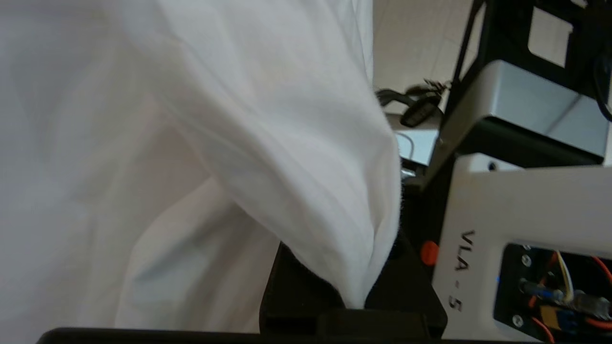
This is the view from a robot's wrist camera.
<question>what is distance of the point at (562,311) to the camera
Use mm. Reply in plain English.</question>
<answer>Along the camera's viewing axis, the point at (562,311) is 269 millimeters out.</answer>
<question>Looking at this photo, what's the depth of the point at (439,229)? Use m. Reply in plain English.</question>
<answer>The depth of the point at (439,229) is 0.276 meters.</answer>
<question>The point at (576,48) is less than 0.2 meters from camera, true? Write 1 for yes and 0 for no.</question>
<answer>0</answer>
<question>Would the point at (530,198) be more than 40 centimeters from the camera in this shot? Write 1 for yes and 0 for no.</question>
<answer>0</answer>
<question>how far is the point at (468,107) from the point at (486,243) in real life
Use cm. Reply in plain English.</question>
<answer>The Euclidean distance from the point at (486,243) to the point at (468,107) measures 13.7 centimeters.</answer>
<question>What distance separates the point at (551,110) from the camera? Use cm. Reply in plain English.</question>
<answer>Measured from the camera, the point at (551,110) is 28.7 centimeters away.</answer>
